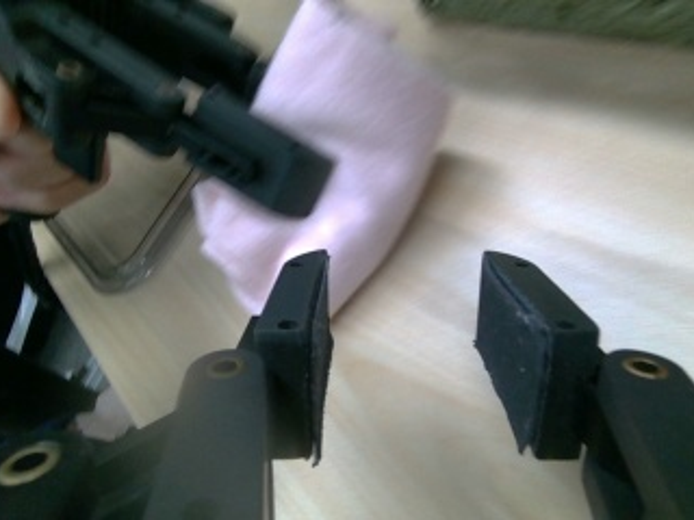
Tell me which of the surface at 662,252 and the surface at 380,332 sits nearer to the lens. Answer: The surface at 662,252
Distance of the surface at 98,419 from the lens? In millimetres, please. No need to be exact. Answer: Roughly 322 millimetres
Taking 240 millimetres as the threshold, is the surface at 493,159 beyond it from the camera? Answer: No
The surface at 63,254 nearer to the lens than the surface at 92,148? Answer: No
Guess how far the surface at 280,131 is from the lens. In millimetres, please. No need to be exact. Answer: Roughly 127 millimetres
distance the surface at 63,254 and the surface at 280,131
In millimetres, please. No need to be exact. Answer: Roughly 206 millimetres
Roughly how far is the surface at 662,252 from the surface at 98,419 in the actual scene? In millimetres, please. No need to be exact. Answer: Roughly 341 millimetres
